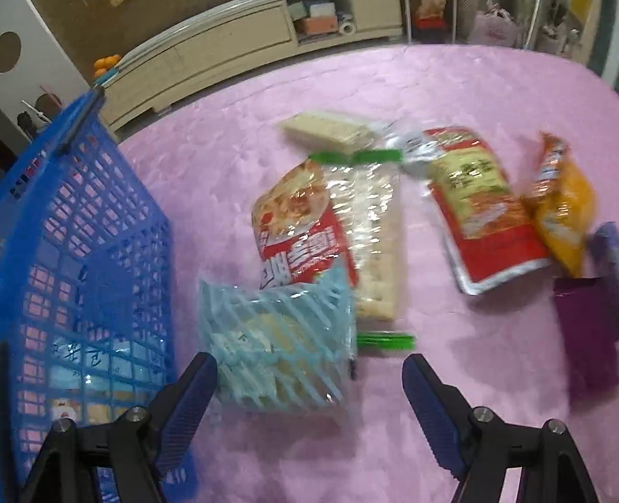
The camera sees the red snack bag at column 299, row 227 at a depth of 15.7 centimetres.
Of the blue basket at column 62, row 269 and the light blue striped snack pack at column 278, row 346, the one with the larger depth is the light blue striped snack pack.
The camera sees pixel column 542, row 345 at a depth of 10.9 centimetres.
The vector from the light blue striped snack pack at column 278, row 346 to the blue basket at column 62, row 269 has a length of 8.8 centimetres.
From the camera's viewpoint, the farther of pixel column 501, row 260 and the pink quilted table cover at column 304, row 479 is pixel column 501, row 260.
